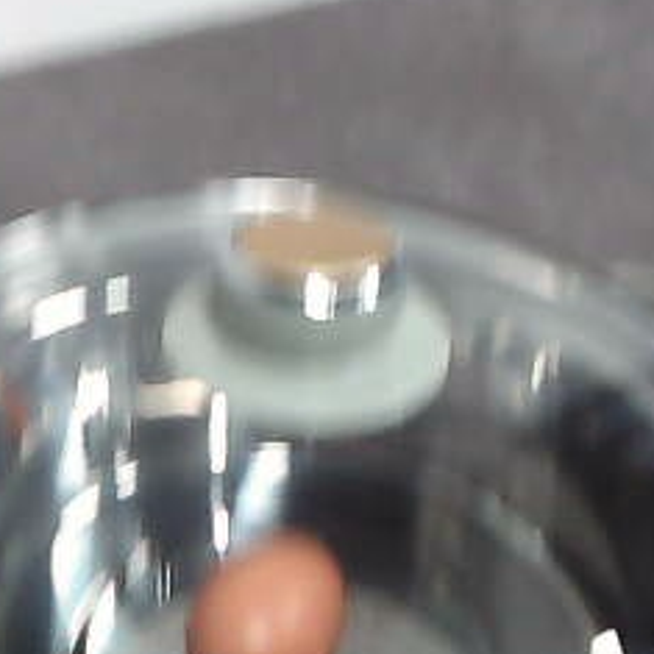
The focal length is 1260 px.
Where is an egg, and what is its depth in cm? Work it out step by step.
Location: (268, 616)
Endpoints: (210, 579), (338, 641)
Span in pixels = √((338 - 210)² + (641 - 579)²) = 142 px
Actual span ≈ 4.1 cm
Depth = focal length · actual span / span in pixels = 1260 · 4.1 / 142 = 36.4 cm
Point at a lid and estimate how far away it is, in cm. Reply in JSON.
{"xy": [137, 388], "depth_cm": 38.0}
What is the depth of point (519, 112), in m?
0.743
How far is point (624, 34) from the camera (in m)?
0.821
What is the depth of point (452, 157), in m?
0.707
